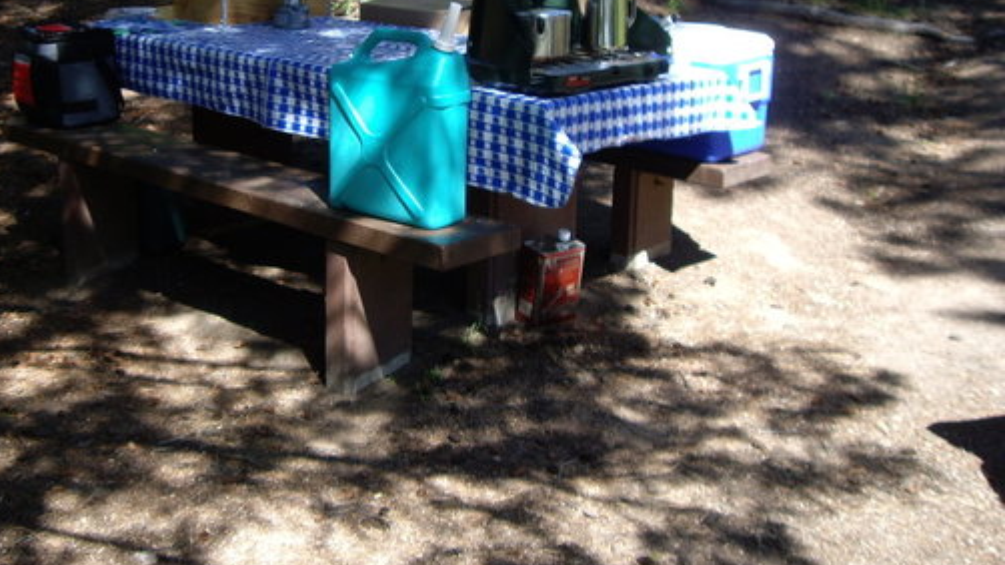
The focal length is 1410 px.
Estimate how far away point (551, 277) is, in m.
4.42
